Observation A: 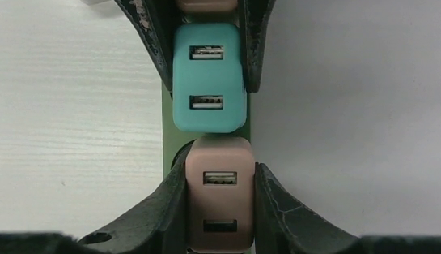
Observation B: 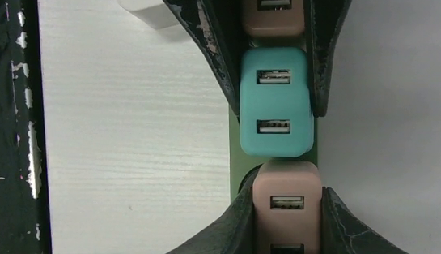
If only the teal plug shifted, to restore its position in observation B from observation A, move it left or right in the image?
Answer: right
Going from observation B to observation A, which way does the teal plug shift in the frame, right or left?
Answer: left
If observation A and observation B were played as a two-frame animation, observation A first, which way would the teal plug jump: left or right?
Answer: right
